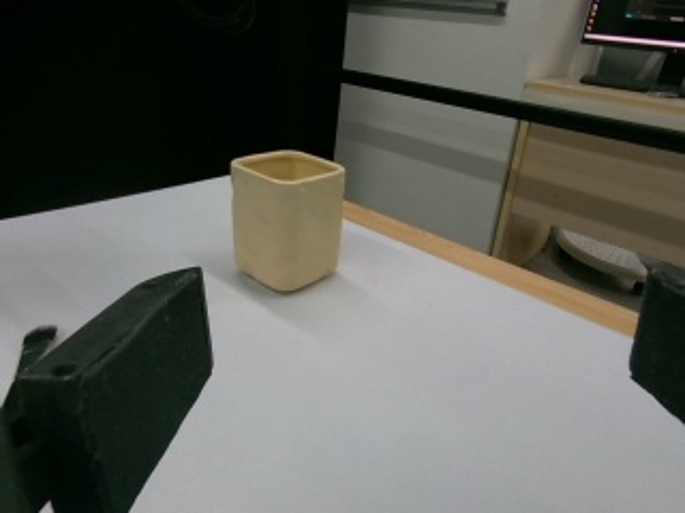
**Question:** Camera-to-cup at (x=285, y=219) range (centimeters)? Use a full sentence.
**Answer:** The camera is separated from the cup at (x=285, y=219) by 39.2 centimetres.

**Question:** Which one is more in the foreground, the spot at (x=75, y=150) or the spot at (x=491, y=283)? Use a full sentence.
**Answer:** Measured from the camera, the closer of the spot at (x=75, y=150) and the spot at (x=491, y=283) is the spot at (x=491, y=283).

**Question:** From the camera, how far is the spot at (x=531, y=238) (centimeters)? Use a full sentence.
**Answer:** The spot at (x=531, y=238) sits 187.8 centimetres from the camera.

